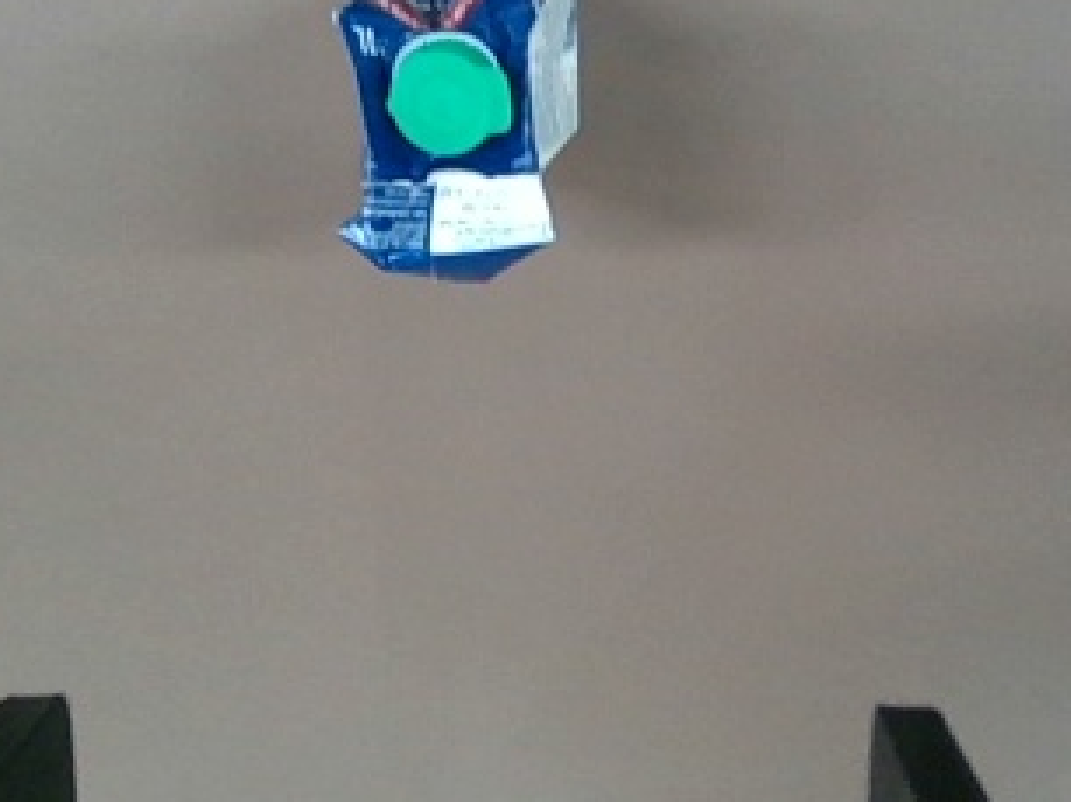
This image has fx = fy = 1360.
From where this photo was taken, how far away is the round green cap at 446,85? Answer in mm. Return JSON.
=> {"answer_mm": 383}
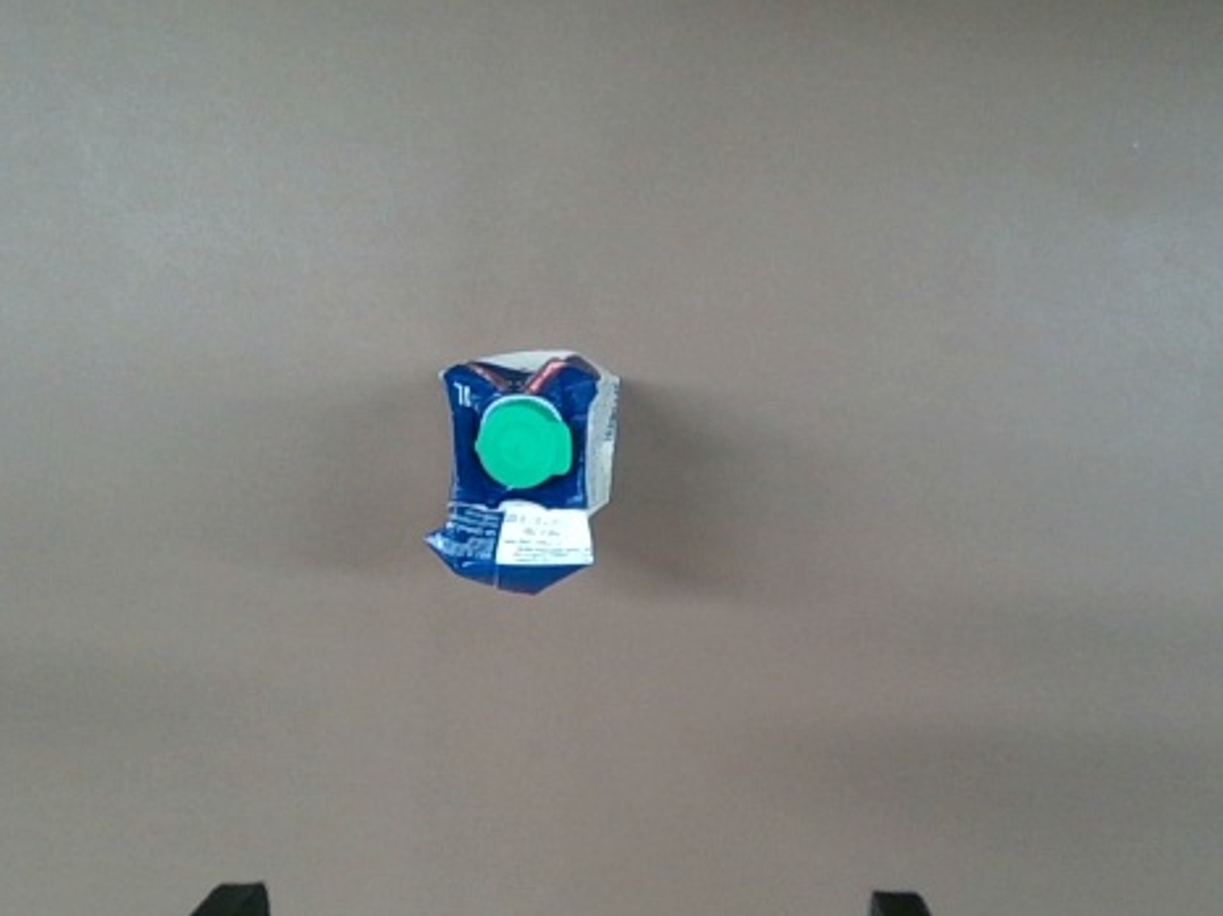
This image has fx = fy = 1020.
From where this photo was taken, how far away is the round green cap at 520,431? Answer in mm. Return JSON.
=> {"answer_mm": 371}
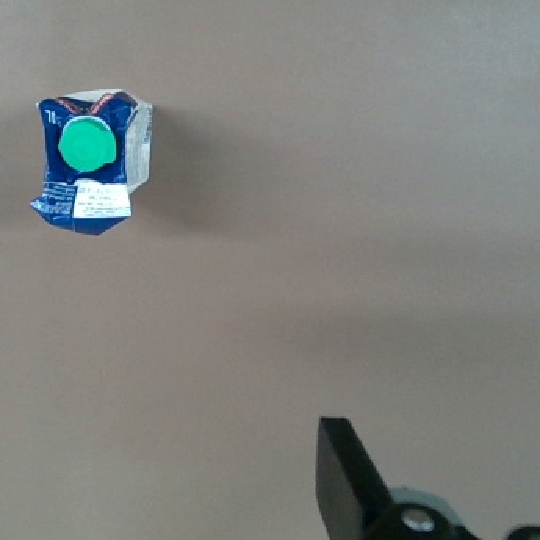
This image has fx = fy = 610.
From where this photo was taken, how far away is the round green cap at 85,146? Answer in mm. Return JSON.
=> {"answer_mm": 371}
